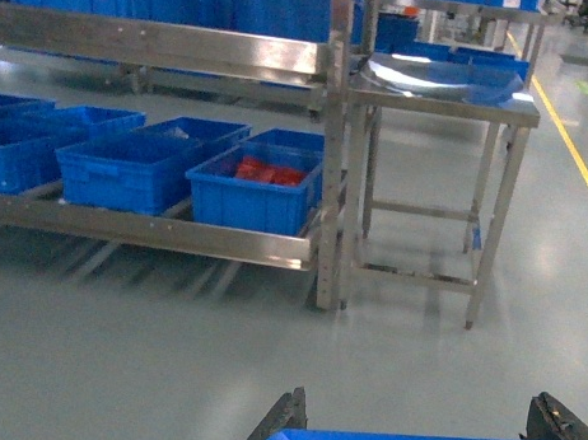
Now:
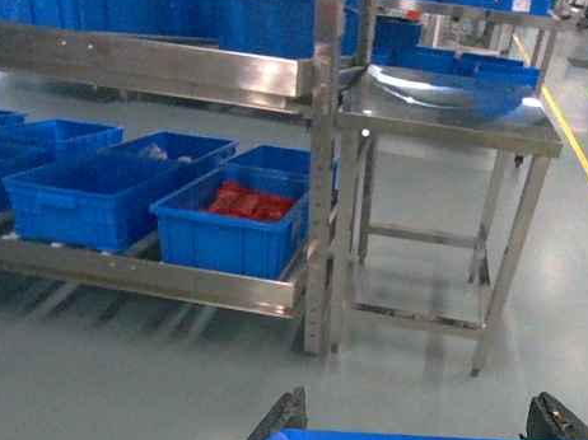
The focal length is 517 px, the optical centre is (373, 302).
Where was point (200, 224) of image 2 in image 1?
[229, 188]
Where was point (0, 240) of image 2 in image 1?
[53, 205]
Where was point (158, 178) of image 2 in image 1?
[187, 152]
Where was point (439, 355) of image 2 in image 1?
[436, 310]
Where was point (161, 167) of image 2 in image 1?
[187, 144]
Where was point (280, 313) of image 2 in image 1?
[298, 267]
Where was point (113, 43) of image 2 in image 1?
[162, 29]
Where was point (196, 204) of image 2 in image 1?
[222, 174]
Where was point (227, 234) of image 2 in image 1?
[252, 197]
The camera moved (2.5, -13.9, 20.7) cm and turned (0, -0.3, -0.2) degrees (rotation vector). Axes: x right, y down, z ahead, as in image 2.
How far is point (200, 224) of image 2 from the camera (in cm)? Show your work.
In image 1: (229, 188)
Lens distortion: small
Without the rotation = (229, 188) rotated by (0, 0.3, 0.2) degrees = (232, 188)
Parallax in y = 188 - 224 = -36 px
Pixels from centre = 188 - 302 = -114 px
Depth = (focal length * move down - pixels from centre * move ahead) / parallax = (517 * (-13.9) - (-114) * 20.7) / (-36) = (-7186.3 - (-2359.8)) / (-36) = -4826.5 / (-36) = 134.1 cm
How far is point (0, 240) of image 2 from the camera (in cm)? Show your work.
In image 1: (53, 205)
Lens distortion: small
Without the rotation = (53, 205) rotated by (0, 0.3, 0.2) degrees = (57, 204)
Parallax in x = 57 - 0 = 57 px
Pixels from centre = 57 - 373 = -316 px
Depth = (focal length * move right - pixels from centre * move ahead) / parallax = (517 * 2.5 - (-316) * 20.7) / 57 = (1292.5 - (-6541.2)) / 57 = 7833.7 / 57 = 137.4 cm
